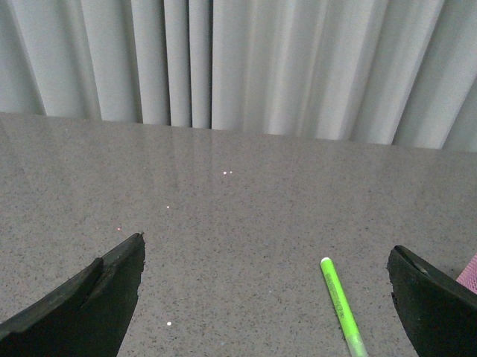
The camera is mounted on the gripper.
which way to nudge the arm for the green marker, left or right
Right
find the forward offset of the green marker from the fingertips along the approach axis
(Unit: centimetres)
Approx. 13.0 centimeters
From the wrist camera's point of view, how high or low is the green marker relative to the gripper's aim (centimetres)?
Down by 20.4 centimeters
